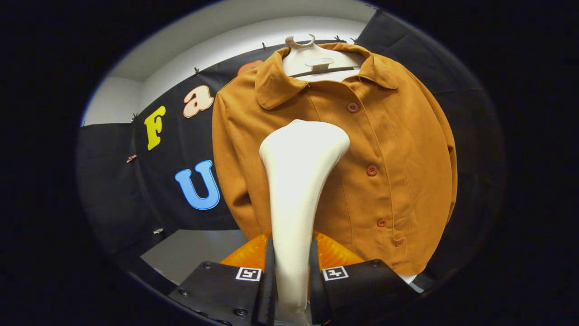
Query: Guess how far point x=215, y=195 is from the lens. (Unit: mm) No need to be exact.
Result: 774
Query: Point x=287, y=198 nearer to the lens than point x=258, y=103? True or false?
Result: true
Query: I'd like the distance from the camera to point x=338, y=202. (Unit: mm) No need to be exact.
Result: 203
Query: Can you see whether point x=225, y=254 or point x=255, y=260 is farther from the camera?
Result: point x=225, y=254
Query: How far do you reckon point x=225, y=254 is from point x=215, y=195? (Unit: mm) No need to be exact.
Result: 564
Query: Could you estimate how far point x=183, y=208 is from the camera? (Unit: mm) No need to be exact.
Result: 782
